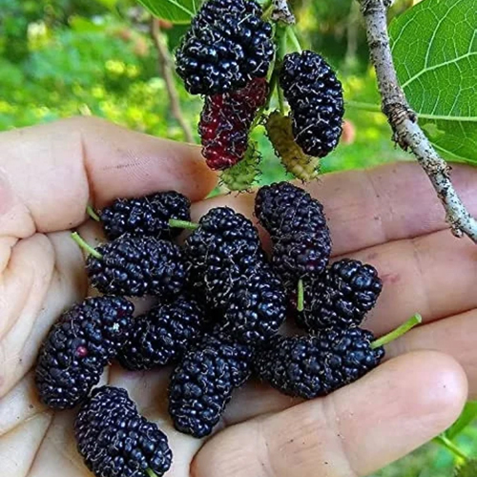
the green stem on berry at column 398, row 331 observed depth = 287 mm.
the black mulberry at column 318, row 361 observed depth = 288 mm.
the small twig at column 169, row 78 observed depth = 381 mm.
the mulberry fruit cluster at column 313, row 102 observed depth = 270 mm.
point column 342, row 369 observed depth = 287 mm.
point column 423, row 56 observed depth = 290 mm.
